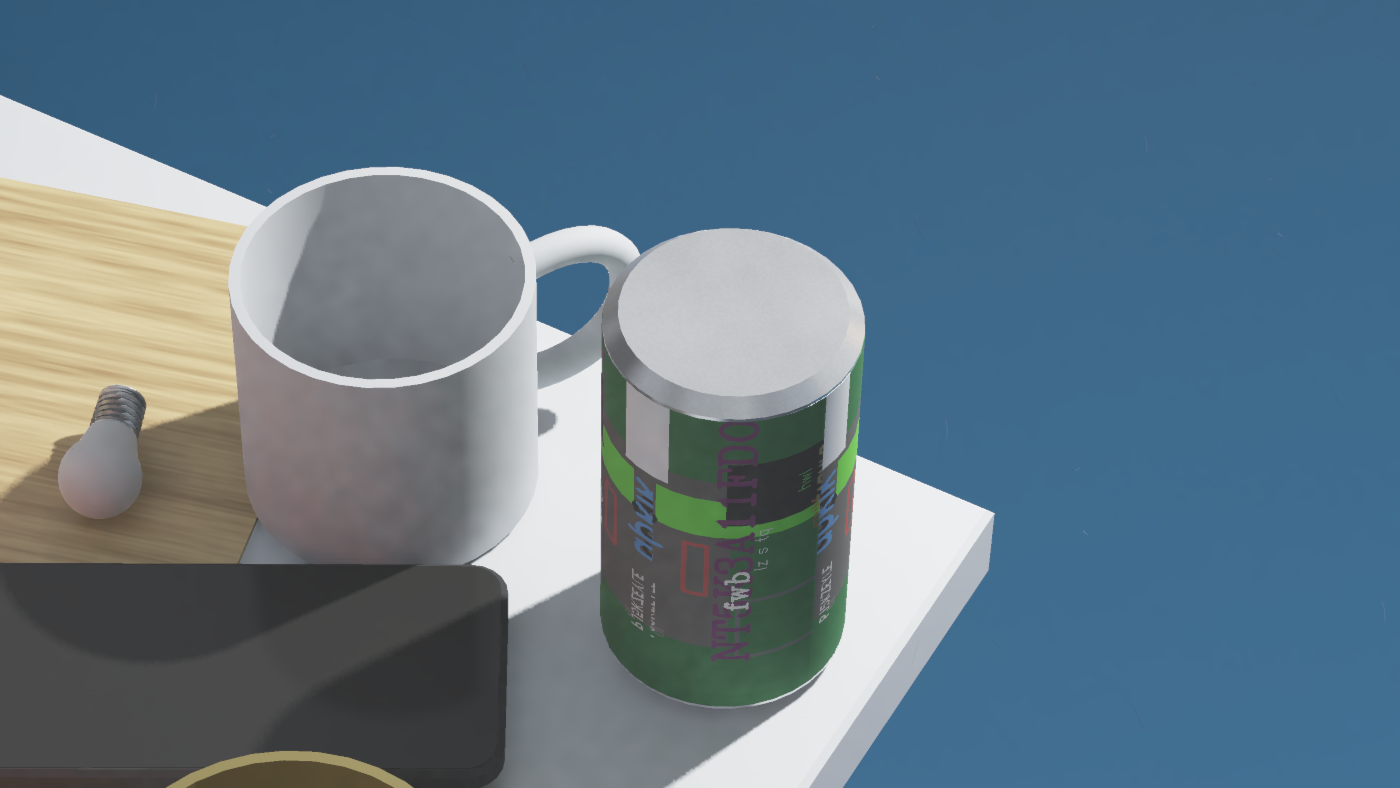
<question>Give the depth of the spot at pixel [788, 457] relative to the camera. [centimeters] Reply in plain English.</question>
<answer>108.0 centimetres or so.</answer>
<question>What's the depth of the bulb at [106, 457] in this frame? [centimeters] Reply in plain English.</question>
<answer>I'd estimate 117.8 centimetres.</answer>
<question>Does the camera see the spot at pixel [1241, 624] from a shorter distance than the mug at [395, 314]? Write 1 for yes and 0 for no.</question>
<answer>0</answer>
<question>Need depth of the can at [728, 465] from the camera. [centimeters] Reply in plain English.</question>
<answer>Roughly 107.8 centimetres from the viewpoint.</answer>
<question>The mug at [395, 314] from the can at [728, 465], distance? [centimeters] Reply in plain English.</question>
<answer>Somewhere around 17.2 centimetres.</answer>
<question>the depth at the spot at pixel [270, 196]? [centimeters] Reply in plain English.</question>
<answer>Looks like 250.0 centimetres.</answer>
